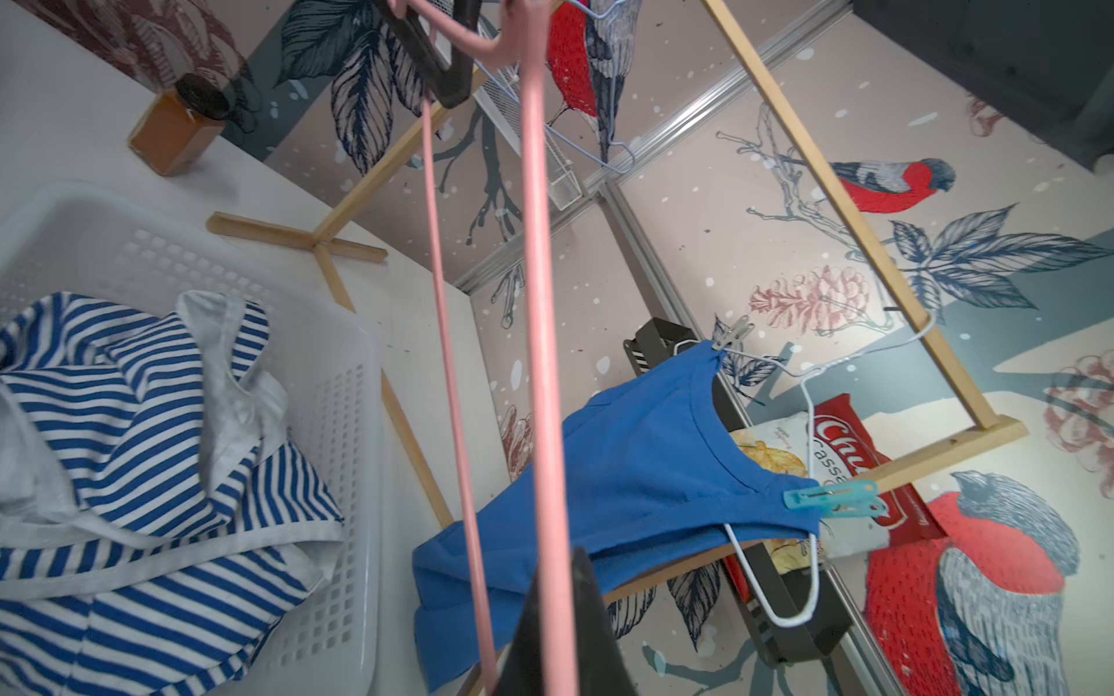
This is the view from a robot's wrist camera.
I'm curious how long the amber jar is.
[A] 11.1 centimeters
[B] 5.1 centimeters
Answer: [A] 11.1 centimeters
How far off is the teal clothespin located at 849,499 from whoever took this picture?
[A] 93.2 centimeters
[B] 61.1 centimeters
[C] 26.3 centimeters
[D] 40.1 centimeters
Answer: [C] 26.3 centimeters
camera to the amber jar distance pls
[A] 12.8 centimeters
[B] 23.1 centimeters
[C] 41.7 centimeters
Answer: [C] 41.7 centimeters
